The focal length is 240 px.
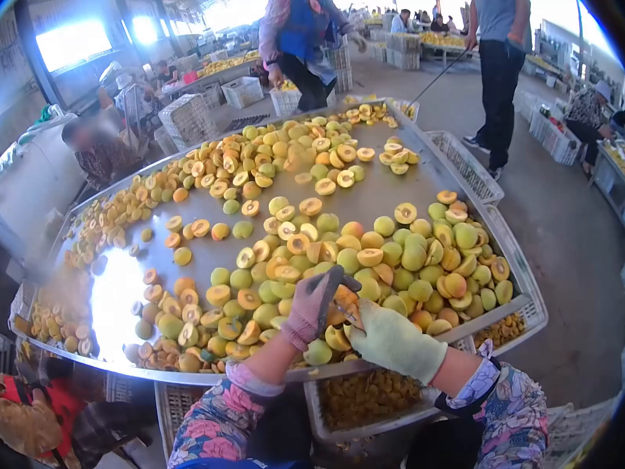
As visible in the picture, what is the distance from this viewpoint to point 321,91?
1.340m

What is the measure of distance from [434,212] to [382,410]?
0.608m

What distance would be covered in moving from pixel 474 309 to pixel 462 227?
206 millimetres

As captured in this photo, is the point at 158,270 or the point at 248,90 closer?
the point at 158,270

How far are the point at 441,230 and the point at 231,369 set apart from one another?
54.7 centimetres

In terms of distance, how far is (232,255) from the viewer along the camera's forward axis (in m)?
0.705

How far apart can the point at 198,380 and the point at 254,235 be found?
46.3 cm

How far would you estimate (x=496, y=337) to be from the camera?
1.878 ft

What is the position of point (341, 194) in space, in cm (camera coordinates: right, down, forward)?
(9.3, -13.0, 76.3)

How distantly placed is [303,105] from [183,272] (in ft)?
4.430

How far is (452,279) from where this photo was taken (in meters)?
0.451

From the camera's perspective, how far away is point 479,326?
15.25 inches

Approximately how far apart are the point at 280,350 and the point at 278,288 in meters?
0.197

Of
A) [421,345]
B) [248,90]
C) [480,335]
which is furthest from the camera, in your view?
[248,90]

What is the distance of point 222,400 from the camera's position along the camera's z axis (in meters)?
0.265

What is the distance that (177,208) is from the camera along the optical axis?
86.4 cm

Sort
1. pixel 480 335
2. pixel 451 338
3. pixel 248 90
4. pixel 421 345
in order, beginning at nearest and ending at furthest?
pixel 421 345 < pixel 451 338 < pixel 480 335 < pixel 248 90

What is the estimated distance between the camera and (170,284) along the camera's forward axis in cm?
63.4

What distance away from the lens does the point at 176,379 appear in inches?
16.22

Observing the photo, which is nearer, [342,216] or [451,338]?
[451,338]

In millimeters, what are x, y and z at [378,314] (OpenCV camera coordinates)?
(91, 108, 304)

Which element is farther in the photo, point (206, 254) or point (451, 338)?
point (206, 254)

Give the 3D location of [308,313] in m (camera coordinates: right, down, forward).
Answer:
(-0.005, 0.108, 0.314)
